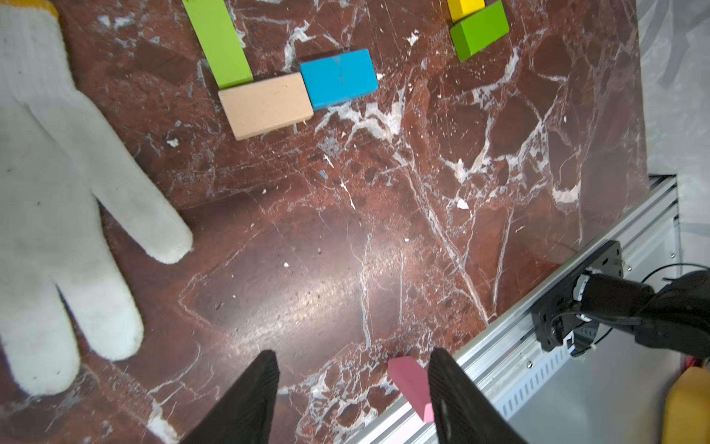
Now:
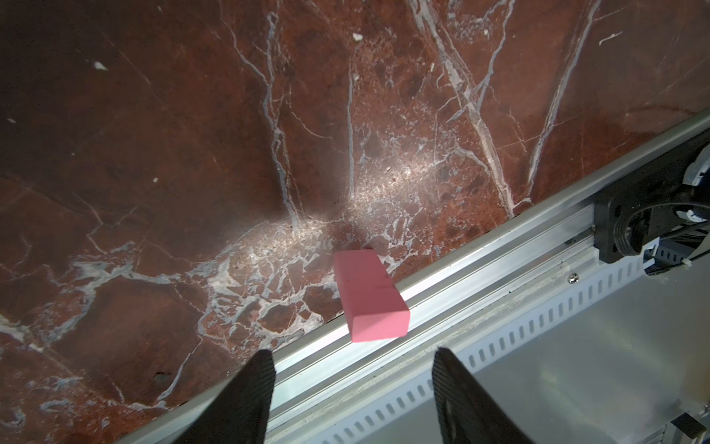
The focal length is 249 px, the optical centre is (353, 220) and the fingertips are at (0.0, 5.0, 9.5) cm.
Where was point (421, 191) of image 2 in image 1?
[437, 315]
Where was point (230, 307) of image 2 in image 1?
[320, 409]
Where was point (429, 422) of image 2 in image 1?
out of view
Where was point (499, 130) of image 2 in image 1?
[475, 277]
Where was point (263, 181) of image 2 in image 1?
[354, 318]
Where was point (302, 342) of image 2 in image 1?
[364, 433]
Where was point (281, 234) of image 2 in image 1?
[359, 351]
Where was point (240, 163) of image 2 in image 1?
[343, 309]
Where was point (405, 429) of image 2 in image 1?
out of view
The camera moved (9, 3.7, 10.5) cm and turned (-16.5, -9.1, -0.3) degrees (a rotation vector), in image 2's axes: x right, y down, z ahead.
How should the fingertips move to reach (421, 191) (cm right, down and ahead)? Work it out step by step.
In image 1: (437, 315)
Lens distortion: small
Corrected for the turn = (437, 315) rotated by (16.5, 9.1, 0.3) degrees = (476, 243)
Disparity in x = 476 - 421 = 55 px
Pixels from centre = 476 - 353 = 123 px
Depth = (focal length * move right - pixels from centre * move ahead) / disparity = (249 * 9 - 123 * 10.5) / 55 = (2241 - 1291.5) / 55 = 949.5 / 55 = 17.3 cm
Right of the camera = (x - centre x) * depth / focal length = (421 - 353) * 17.3 / 249 = 4.7 cm
Down from the camera = (y - centre y) * depth / focal length = (191 - 220) * 17.3 / 249 = -2.0 cm
Offset = (right, down, depth) - fingertips = (4.7, -2.0, 17.3) - (0.0, 5.0, 9.5) = (4.7, -7.0, 7.8) cm
Would closing now pinch that exact spot? no
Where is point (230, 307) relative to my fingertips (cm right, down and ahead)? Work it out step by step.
In image 1: (320, 409)
Lens distortion: small
Corrected for the turn = (320, 409) rotated by (16.5, 9.1, 0.3) degrees = (361, 313)
Disparity in x = 361 - 230 = 131 px
Pixels from centre = 361 - 353 = 8 px
Depth = (focal length * move right - pixels from centre * move ahead) / disparity = (249 * 9 - 8 * 10.5) / 131 = (2241 - 84) / 131 = 2157 / 131 = 16.5 cm
Right of the camera: about -8.1 cm
Down from the camera: about 5.4 cm
Offset = (right, down, depth) - fingertips = (-8.1, 5.4, 16.5) - (0.0, 5.0, 9.5) = (-8.1, 0.4, 7.0) cm
Would closing now pinch that exact spot? no
